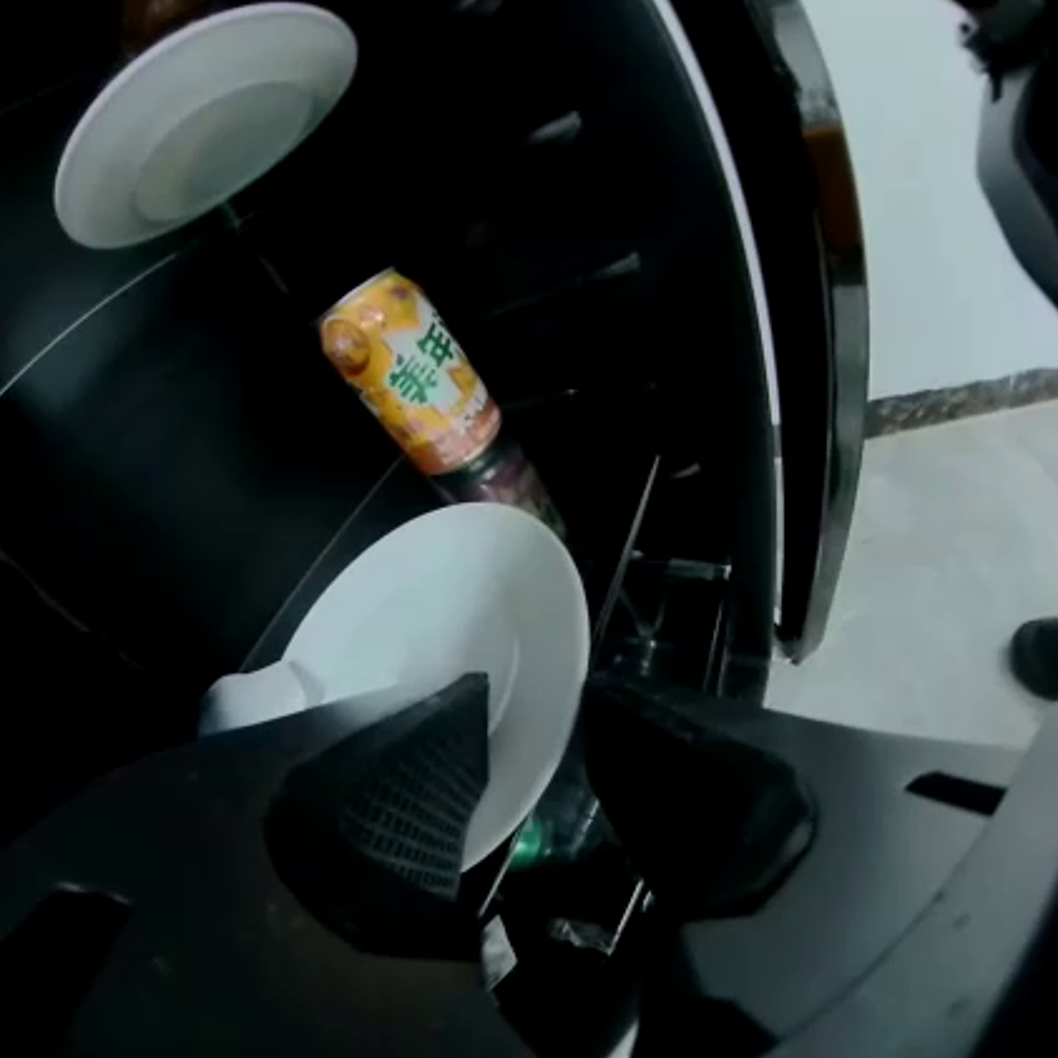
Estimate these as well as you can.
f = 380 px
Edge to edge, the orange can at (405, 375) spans 6.2 cm.
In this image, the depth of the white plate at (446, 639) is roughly 14.0 cm.
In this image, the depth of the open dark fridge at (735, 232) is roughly 13.8 cm.
